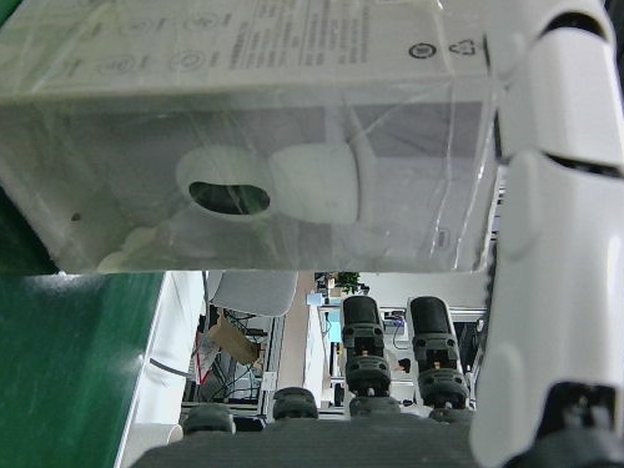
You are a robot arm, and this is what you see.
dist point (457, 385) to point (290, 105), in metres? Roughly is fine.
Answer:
roughly 0.13 metres
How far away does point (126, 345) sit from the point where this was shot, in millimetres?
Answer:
roughly 293 millimetres
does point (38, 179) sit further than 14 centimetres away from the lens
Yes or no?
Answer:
yes
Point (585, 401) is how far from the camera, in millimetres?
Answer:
roughly 89 millimetres
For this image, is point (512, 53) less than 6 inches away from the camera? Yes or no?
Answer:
yes
